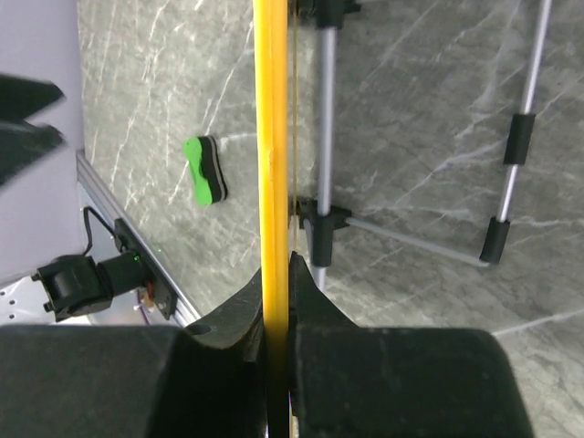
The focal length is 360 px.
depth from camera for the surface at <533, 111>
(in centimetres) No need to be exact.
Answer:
approx. 18cm
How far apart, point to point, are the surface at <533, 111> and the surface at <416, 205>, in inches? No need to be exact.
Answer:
approx. 3in
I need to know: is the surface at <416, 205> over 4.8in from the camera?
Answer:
yes
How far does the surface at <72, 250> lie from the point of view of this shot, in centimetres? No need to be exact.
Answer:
approx. 86cm
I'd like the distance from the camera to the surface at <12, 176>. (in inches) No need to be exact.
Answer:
approx. 8in
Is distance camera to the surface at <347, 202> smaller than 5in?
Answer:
no
